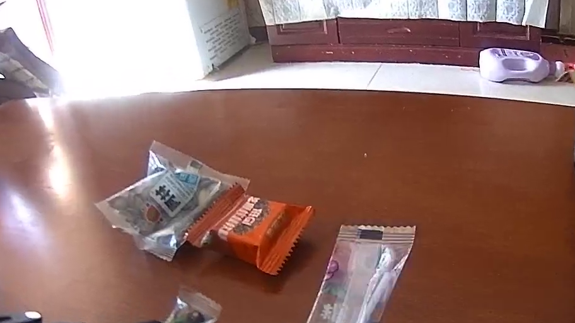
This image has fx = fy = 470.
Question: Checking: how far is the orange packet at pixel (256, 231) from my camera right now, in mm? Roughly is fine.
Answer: 271 mm or so.

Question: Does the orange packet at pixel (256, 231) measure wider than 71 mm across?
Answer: no

